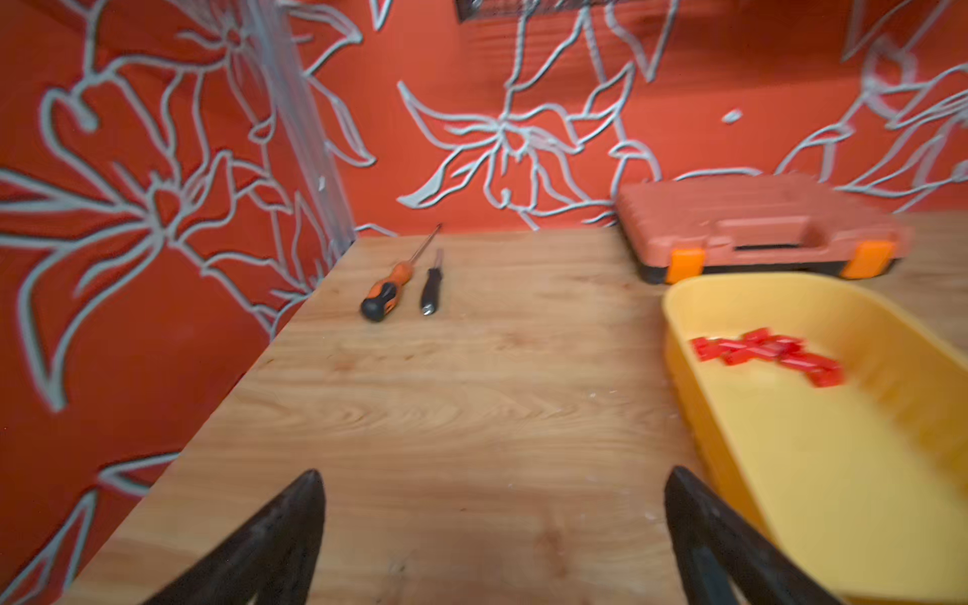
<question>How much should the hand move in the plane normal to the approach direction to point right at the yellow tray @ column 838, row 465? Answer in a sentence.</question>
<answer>Aligning the claw with the yellow tray @ column 838, row 465 in the gripper frame takes 240 millimetres to the right and 117 millimetres down.</answer>
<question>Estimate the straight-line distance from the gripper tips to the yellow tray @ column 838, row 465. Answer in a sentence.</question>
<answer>From the end effector fingertips to the yellow tray @ column 838, row 465 it is 284 millimetres.</answer>
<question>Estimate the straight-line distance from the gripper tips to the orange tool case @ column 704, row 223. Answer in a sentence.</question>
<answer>From the end effector fingertips to the orange tool case @ column 704, row 223 it is 415 millimetres.</answer>
